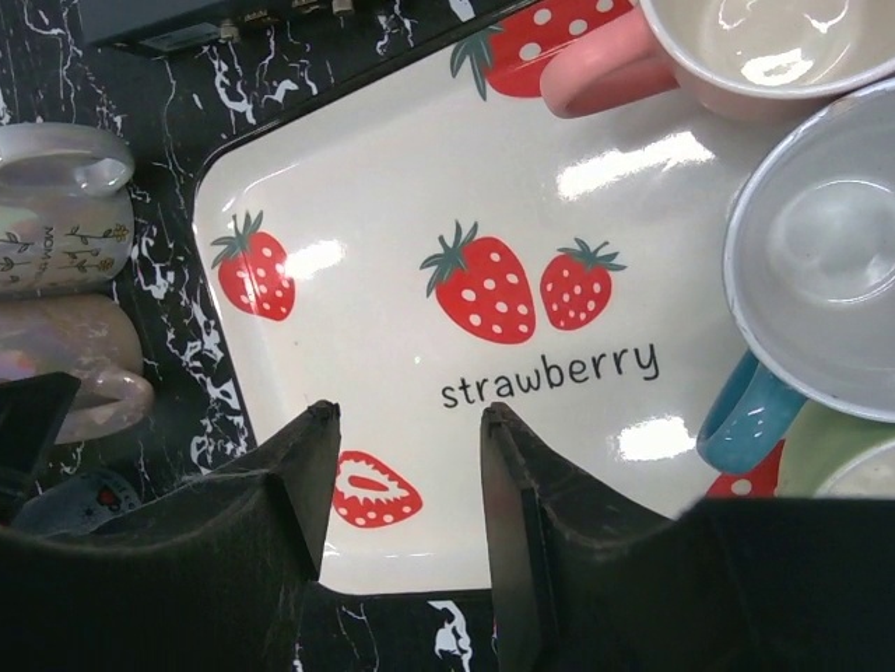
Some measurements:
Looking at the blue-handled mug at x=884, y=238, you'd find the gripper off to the left in this shot.
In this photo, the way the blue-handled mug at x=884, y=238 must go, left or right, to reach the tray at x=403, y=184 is left.
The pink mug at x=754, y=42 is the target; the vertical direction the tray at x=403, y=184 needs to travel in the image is up.
